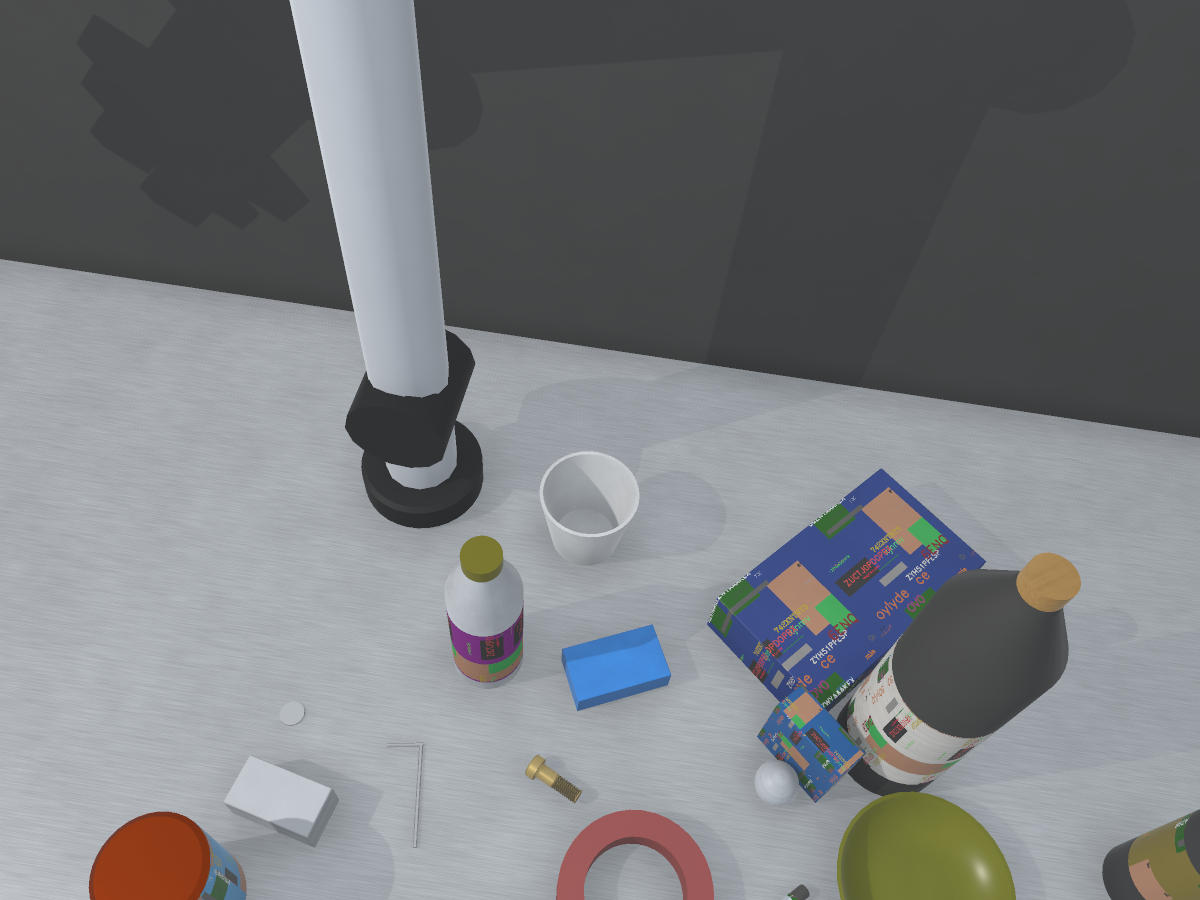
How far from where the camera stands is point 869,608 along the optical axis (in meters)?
0.826

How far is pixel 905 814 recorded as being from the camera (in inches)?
30.57

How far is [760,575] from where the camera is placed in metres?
0.836

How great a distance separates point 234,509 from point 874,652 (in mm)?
575

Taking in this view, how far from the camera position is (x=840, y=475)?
966 mm

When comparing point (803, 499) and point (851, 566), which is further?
point (803, 499)

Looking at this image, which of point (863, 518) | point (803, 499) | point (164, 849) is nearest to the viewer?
point (164, 849)

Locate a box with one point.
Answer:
[810, 742]

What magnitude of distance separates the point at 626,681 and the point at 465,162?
461 mm

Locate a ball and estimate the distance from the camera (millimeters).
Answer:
(776, 783), 763 millimeters

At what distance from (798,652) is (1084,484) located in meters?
0.388

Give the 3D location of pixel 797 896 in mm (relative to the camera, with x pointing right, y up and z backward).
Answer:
(148, -334, -741)

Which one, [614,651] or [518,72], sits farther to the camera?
[614,651]

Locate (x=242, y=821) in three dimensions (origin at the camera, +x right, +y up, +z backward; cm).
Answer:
(-27.2, -28.3, -75.4)

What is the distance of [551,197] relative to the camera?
0.873 metres

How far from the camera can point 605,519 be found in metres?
0.917

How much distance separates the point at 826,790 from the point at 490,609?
296mm

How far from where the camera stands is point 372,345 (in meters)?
0.728

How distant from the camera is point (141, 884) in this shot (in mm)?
625
